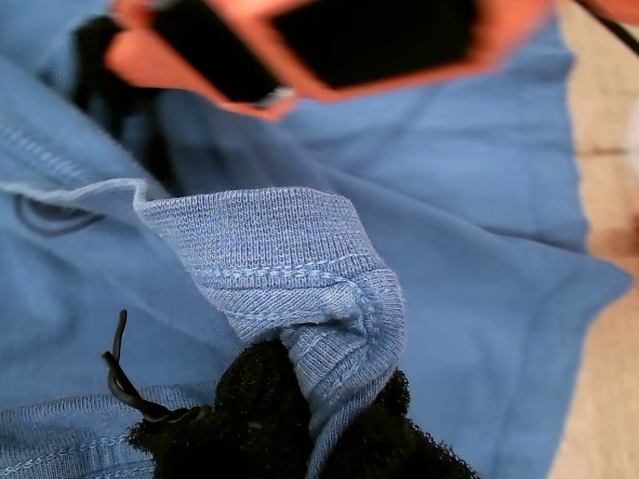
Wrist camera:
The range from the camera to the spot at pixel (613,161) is 24.1 cm.
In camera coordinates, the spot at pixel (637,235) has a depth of 23.4 cm.
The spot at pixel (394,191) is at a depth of 21.2 cm.
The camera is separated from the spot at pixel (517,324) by 20.6 cm.
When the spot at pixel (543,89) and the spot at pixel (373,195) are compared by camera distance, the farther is the spot at pixel (543,89).
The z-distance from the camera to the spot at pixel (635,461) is 21.3 cm.
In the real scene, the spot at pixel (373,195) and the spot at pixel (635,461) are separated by 21.1 cm, point to point.
